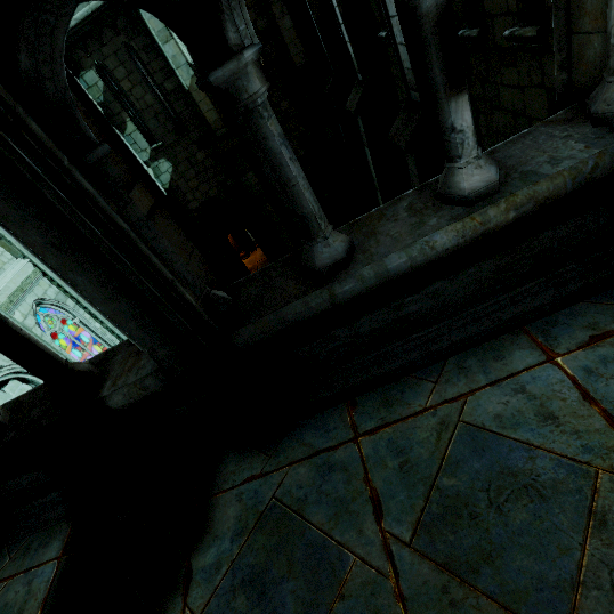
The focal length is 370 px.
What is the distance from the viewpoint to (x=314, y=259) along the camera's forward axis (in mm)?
2332

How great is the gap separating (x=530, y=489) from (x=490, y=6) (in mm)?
4342

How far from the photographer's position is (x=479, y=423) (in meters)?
2.24

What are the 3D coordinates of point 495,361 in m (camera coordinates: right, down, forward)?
(1.28, 0.37, 2.49)

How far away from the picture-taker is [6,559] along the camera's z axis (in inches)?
129

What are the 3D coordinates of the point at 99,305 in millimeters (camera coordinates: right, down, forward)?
(-1149, -8, 2015)

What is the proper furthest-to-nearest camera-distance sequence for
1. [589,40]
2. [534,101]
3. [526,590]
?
[534,101], [589,40], [526,590]

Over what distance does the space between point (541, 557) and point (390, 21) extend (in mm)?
5919

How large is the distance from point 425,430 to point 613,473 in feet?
3.07

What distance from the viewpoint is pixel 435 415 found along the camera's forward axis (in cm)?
241

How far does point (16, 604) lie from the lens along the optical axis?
2873 millimetres

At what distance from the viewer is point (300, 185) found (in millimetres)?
2092

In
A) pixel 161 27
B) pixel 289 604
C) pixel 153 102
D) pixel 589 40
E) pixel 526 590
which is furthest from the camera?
pixel 153 102

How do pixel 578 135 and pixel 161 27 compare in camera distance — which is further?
pixel 161 27

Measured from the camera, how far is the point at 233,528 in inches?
97.8

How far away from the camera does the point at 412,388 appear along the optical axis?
8.63 ft

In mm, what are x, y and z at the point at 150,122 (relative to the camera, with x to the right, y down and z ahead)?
(-4971, -5825, 11651)

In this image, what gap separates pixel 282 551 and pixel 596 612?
5.11 feet

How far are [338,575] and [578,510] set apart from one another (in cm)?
127

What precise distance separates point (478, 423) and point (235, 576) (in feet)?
5.88

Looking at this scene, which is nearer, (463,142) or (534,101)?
(463,142)

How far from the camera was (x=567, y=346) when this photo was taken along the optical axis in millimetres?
2339

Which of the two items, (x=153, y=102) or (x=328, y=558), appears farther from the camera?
(x=153, y=102)
